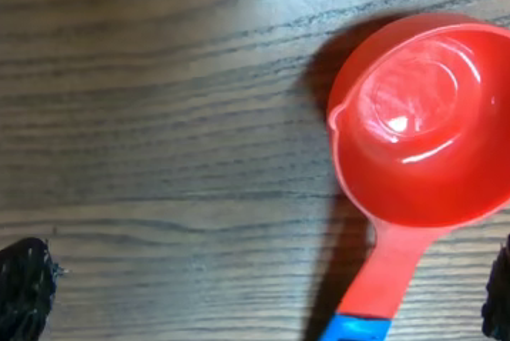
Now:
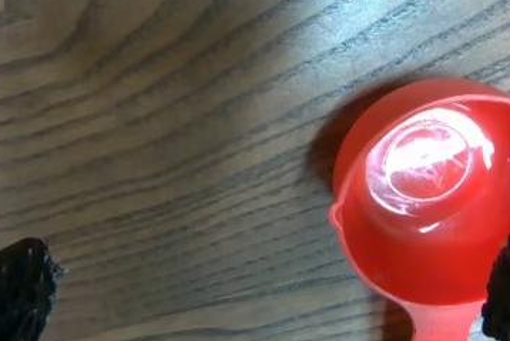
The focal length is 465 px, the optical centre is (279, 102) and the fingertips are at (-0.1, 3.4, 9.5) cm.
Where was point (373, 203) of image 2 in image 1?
[361, 127]
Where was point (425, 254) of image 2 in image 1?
[401, 183]
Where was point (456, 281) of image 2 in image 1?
[424, 209]
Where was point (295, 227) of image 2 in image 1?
[276, 137]
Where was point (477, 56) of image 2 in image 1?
[484, 8]
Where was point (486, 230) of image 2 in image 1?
[459, 168]
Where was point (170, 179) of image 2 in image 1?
[163, 62]
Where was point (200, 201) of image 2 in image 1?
[188, 92]
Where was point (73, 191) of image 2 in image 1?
[56, 54]
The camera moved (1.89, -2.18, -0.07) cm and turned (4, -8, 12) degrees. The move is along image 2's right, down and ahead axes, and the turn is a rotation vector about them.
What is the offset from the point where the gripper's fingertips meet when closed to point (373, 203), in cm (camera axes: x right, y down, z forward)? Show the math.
Same point in image 1: (361, 127)
Lens distortion: small
With the camera's turn undone = (361, 127) rotated by (-4, 8, -12) degrees = (437, 136)
Shift in y = 136 − 203 = -67 px
Pixels from centre = 136 − 102 = 34 px
Depth = (focal length × move down − pixels from centre × move ahead) / shift = (465 × (-2.18) − 34 × (-0.07)) / (-67) = (-1013.7 − (-2.38)) / (-67) = -1011.32 / (-67) = 15.1 cm
Right of the camera = (x − centre x) × depth / focal length = (373 − 279) × 15.1 / 465 = 3.1 cm
Down from the camera = (y − centre y) × depth / focal length = (203 − 102) × 15.1 / 465 = 3.3 cm
Offset = (right, down, depth) − fingertips = (3.1, 3.3, 15.1) − (-0.1, 3.4, 9.5) = (3.2, -0.1, 5.6) cm
Between the fingers? no
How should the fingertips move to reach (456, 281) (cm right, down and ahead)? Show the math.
Same point in image 1: (424, 209)
Lens distortion: small
With the camera's turn undone = (424, 209) rotated by (-4, 8, -12) degrees = (526, 209)
Shift in y = 209 − 281 = -72 px
Pixels from centre = 209 − 102 = 107 px
Depth = (focal length × move down − pixels from centre × move ahead) / shift = (465 × (-2.18) − 107 × (-0.07)) / (-72) = (-1013.7 − (-7.49)) / (-72) = -1006.21 / (-72) = 14.0 cm
Right of the camera = (x − centre x) × depth / focal length = (456 − 279) × 14.0 / 465 = 5.3 cm
Down from the camera = (y − centre y) × depth / focal length = (281 − 102) × 14.0 / 465 = 5.4 cm
Offset = (right, down, depth) − fingertips = (5.3, 5.4, 14.0) − (-0.1, 3.4, 9.5) = (5.4, 2.0, 4.5) cm
Between the fingers? no
